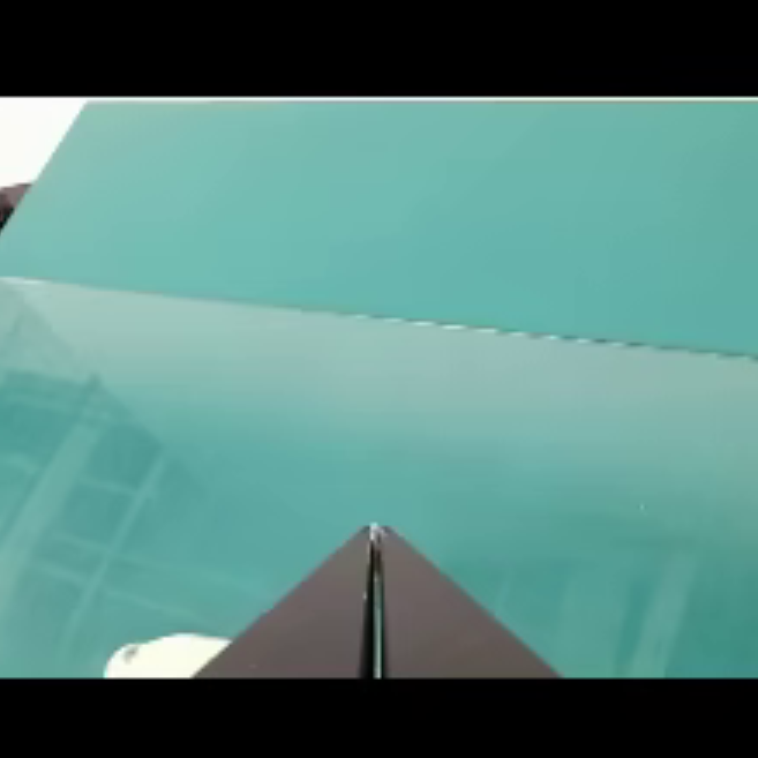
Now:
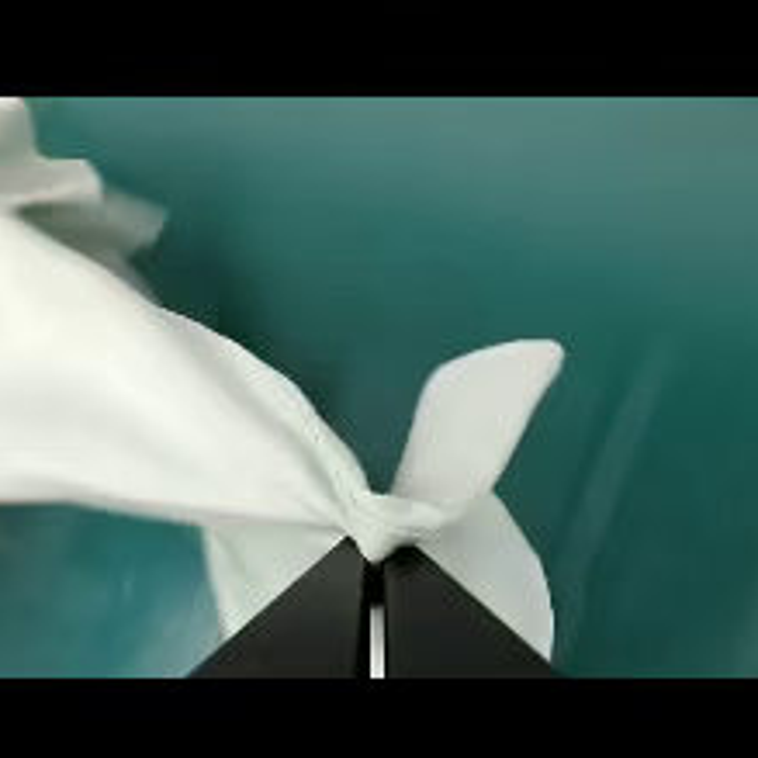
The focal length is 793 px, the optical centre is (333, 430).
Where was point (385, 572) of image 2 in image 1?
on the gripper
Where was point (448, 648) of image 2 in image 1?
on the gripper
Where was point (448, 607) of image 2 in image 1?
on the gripper
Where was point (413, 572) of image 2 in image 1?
on the gripper
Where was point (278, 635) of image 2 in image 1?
on the gripper
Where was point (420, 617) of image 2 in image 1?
on the gripper
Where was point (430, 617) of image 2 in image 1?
on the gripper
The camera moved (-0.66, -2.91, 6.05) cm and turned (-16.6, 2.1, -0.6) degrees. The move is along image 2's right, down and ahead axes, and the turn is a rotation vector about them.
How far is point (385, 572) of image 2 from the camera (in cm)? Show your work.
In image 1: it moves with the camera, so can't triangulate
Estimated depth ≈ 14.3 cm
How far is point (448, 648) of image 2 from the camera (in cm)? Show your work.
In image 1: it moves with the camera, so can't triangulate
Estimated depth ≈ 11.2 cm
